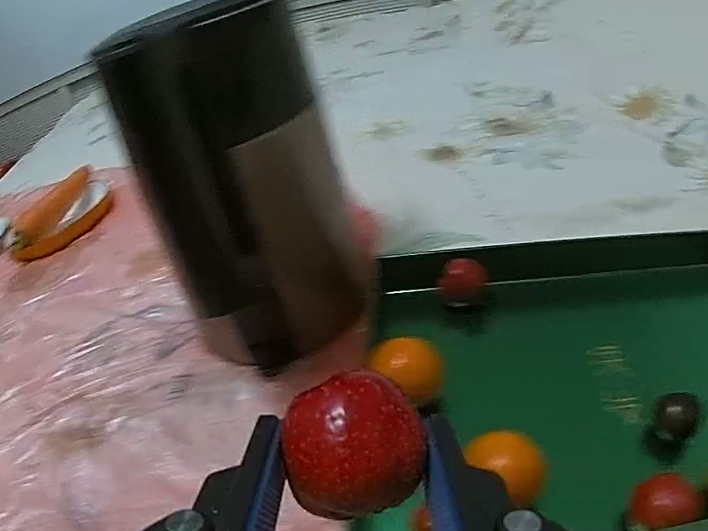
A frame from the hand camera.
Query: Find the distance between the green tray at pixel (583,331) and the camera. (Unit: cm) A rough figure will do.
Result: About 30cm.
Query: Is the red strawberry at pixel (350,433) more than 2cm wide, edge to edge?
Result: Yes.
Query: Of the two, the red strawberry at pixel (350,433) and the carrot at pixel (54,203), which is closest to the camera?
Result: The red strawberry.
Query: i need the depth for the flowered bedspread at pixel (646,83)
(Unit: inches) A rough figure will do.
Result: About 21in.
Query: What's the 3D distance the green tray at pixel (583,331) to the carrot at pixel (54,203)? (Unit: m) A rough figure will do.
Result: About 0.63m.
